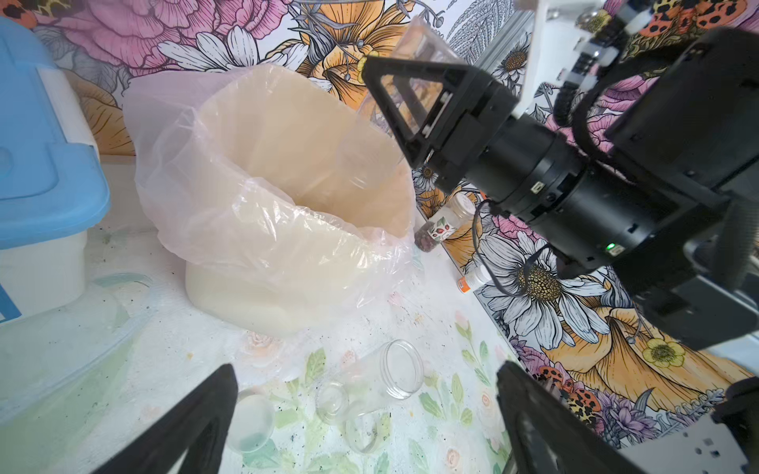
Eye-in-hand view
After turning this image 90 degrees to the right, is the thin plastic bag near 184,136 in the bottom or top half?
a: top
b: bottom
a: top
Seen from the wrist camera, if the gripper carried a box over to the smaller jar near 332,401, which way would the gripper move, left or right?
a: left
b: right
a: left
